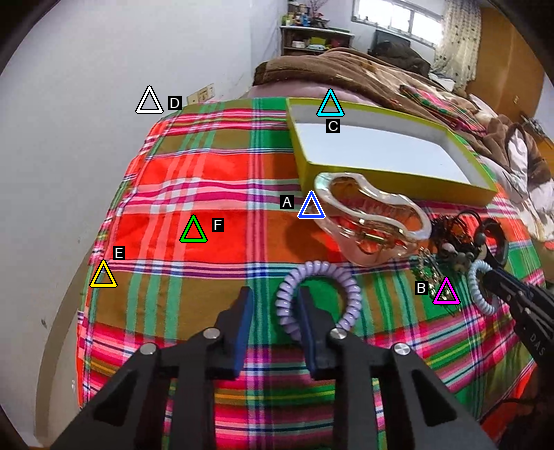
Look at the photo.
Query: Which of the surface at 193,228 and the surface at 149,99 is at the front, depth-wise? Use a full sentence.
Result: The surface at 193,228 and the surface at 149,99 differ in depth, and the closer of them is the surface at 193,228.
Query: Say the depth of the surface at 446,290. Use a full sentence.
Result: The surface at 446,290 has a depth from the camera of 12.3 centimeters.
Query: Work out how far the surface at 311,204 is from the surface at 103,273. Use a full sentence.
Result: Between the surface at 311,204 and the surface at 103,273, the distance is 17.9 centimeters.
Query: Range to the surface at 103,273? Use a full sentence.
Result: The distance between the lens and the surface at 103,273 is 12.7 centimeters.
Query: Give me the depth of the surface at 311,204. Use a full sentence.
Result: The depth of the surface at 311,204 is 16.7 centimeters.
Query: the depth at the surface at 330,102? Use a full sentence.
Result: The z-distance from the camera to the surface at 330,102 is 23.0 centimeters.
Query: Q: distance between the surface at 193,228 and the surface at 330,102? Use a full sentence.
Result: A string stretched from the surface at 193,228 to the surface at 330,102 would measure 23.0 centimeters.
